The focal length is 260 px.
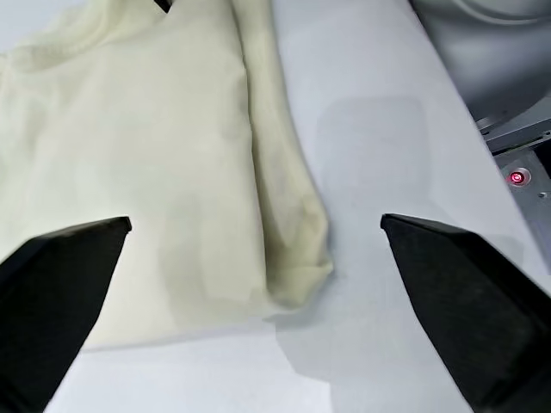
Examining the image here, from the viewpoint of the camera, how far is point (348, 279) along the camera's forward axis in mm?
114

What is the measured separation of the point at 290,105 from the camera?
13.9 cm

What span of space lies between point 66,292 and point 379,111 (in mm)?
141

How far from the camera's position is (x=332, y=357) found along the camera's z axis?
0.111 metres

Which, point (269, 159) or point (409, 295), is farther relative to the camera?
point (269, 159)

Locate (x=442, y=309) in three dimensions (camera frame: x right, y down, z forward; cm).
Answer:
(4.3, 2.3, 6.7)

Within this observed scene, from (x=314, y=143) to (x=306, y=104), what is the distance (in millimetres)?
23

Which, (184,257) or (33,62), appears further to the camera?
(33,62)

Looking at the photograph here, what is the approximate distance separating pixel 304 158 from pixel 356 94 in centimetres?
4.3

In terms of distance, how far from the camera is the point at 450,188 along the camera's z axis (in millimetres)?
111

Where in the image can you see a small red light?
(516, 178)

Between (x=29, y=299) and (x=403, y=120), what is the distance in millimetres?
148

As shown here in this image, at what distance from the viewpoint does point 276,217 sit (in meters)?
0.127

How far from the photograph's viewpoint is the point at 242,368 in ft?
0.397

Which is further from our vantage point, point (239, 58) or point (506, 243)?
point (239, 58)

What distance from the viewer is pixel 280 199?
0.128m

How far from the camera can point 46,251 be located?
62 millimetres

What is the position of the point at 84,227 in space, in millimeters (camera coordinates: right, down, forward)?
(-57, 3, 78)
